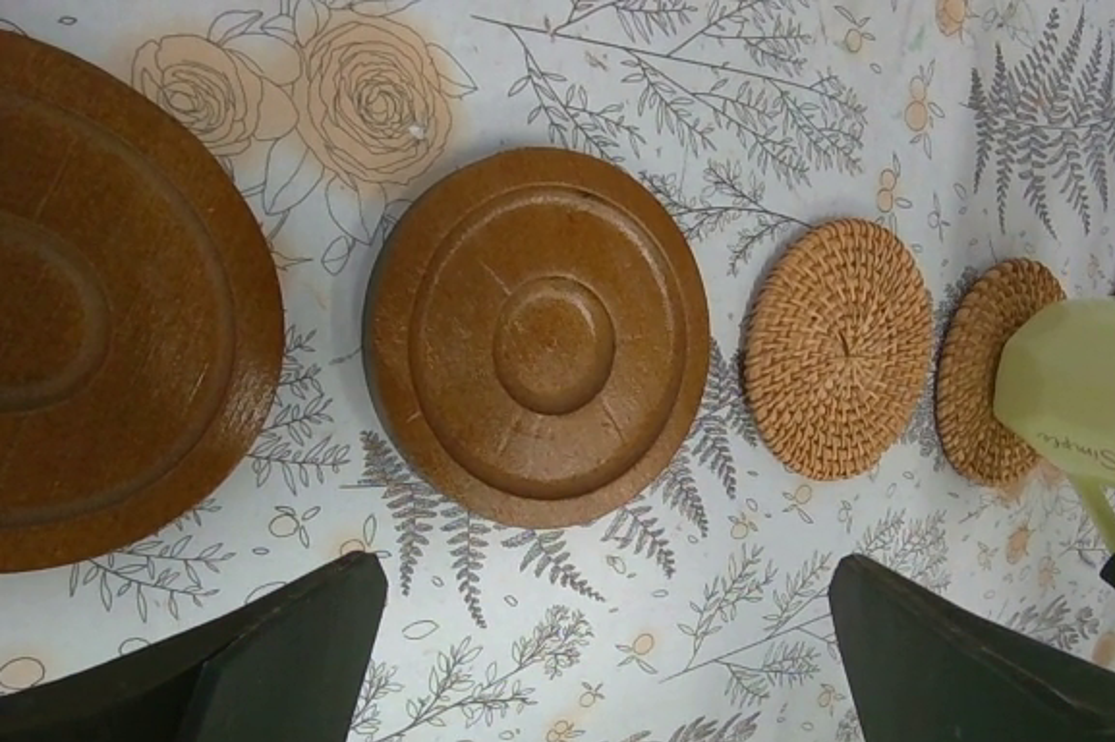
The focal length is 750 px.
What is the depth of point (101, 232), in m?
0.16
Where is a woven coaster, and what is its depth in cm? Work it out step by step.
Location: (839, 346)
Edges: (838, 221), (838, 478)
Span in the image = 478 - 221 = 257 px
True span ≈ 9.7 cm
Depth = focal length * true span / span in the image = 750 * 9.7 / 257 = 28.3 cm
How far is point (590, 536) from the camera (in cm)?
24.9
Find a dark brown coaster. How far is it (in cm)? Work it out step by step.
Location: (538, 313)
Edges: (537, 149), (537, 526)
Span in the image = 526 - 149 = 377 px
True span ≈ 10.6 cm
Depth = focal length * true span / span in the image = 750 * 10.6 / 377 = 21.1 cm
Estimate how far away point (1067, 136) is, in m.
0.35
